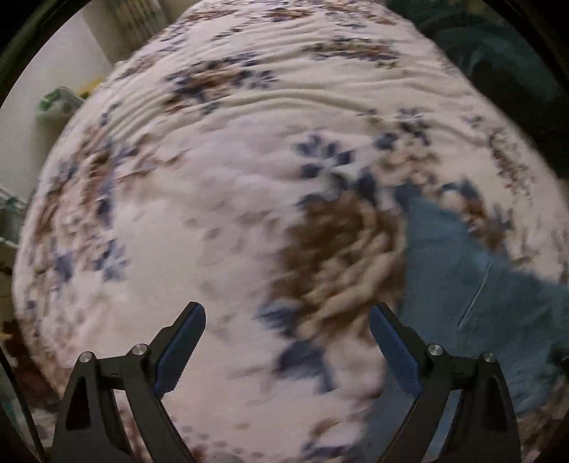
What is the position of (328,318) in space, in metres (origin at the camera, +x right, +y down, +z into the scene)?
(0.038, 0.068, 0.189)

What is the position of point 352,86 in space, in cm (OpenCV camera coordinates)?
(10.8, -25.6, 27.5)

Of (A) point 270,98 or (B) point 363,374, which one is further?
(A) point 270,98

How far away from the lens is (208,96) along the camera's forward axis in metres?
0.29

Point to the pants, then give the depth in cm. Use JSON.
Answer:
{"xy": [462, 277], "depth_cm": 18.3}

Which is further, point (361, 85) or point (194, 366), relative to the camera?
point (361, 85)

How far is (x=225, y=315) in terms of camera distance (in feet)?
0.64

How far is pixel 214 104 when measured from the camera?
0.28 metres

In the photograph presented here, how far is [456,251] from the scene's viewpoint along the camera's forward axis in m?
0.19

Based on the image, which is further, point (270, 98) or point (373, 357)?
point (270, 98)

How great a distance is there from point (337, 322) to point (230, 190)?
175 millimetres

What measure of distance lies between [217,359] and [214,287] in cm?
7.3

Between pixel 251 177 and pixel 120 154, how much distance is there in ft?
0.86

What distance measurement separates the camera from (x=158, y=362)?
6.2 cm

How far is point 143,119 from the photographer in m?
0.28

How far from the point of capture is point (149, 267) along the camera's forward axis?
0.700 ft

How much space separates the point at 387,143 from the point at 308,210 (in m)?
0.15

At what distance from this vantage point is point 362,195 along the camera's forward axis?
218 mm
